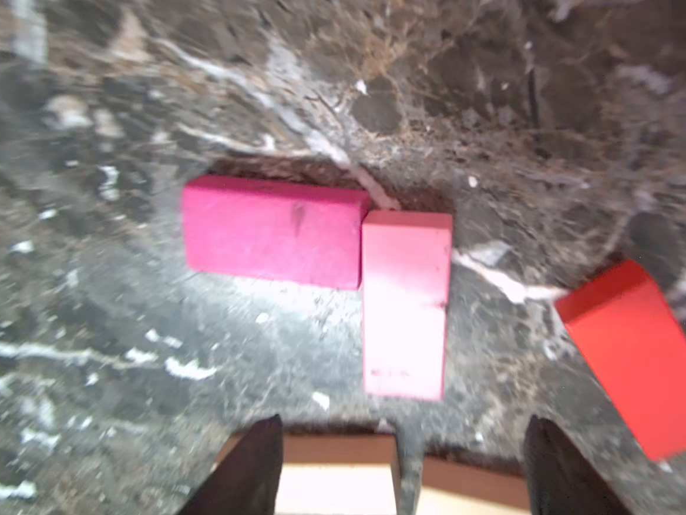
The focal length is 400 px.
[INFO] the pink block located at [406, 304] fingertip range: 0.04m
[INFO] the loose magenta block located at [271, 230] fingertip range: 0.07m
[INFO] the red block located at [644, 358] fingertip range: 0.09m
